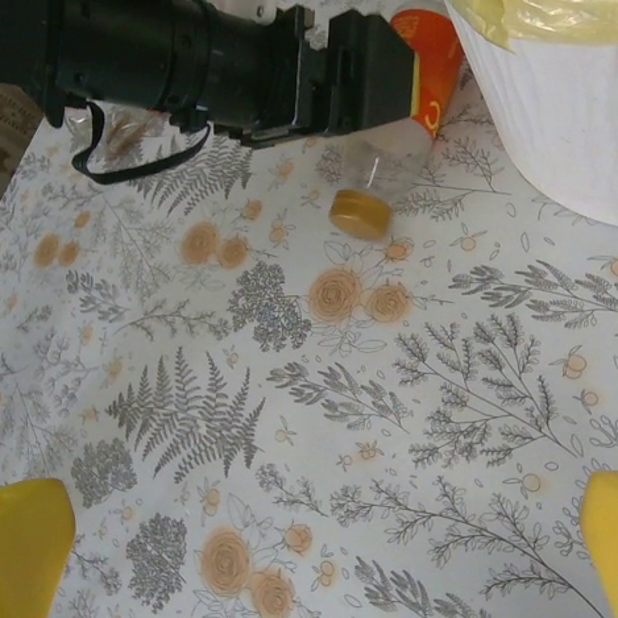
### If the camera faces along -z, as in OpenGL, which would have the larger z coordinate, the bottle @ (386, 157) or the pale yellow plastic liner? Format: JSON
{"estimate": "the pale yellow plastic liner"}

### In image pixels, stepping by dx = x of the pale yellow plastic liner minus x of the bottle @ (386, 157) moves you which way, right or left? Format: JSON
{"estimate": "right"}

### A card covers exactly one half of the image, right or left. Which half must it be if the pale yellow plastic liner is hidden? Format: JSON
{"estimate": "right"}

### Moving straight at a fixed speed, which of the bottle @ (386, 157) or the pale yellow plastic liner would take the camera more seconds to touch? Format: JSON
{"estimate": "the bottle"}

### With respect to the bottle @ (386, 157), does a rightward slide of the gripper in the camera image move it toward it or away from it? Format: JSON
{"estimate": "toward it"}

